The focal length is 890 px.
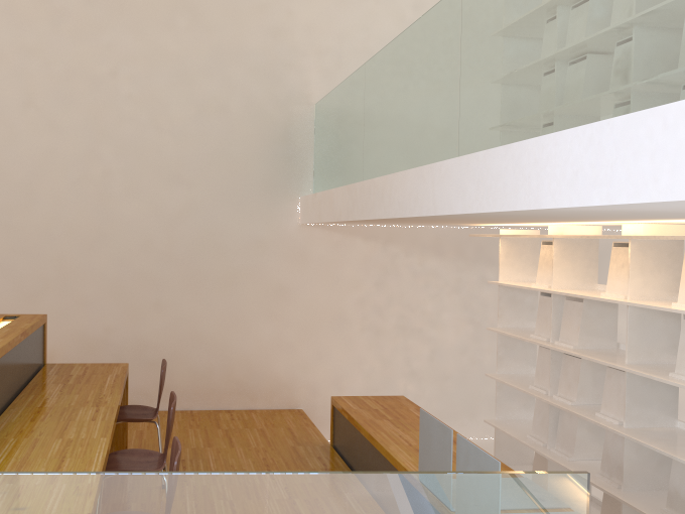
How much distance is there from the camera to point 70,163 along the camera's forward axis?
7031 mm

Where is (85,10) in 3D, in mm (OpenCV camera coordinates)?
(-2047, -1959, 7024)

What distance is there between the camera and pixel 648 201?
85.0 inches

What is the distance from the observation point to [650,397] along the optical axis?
4.70m

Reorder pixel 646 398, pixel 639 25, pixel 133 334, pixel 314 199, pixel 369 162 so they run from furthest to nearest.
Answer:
pixel 133 334 > pixel 314 199 > pixel 369 162 > pixel 646 398 > pixel 639 25

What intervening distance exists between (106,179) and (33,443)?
12.8 feet

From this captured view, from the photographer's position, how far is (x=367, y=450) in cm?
519

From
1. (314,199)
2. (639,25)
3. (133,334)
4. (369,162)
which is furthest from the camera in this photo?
(133,334)

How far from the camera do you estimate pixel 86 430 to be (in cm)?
376

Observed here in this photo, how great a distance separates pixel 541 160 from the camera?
108 inches

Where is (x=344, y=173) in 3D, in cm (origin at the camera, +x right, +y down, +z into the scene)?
(1, -57, 620)

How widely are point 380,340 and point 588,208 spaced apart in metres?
5.07

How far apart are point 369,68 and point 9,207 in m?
3.24

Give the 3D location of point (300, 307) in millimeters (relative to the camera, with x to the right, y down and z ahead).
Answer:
(-351, 425, 7441)

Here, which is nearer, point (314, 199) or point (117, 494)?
point (117, 494)

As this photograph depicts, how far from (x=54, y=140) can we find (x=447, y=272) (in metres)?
3.42

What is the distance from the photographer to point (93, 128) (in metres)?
7.06

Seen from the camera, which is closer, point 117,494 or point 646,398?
point 117,494

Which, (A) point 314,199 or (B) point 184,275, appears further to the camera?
(B) point 184,275

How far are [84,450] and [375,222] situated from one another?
2.91 metres

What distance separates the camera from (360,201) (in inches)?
204

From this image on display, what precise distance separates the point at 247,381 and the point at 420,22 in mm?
3842

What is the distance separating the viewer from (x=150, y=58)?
23.4 feet
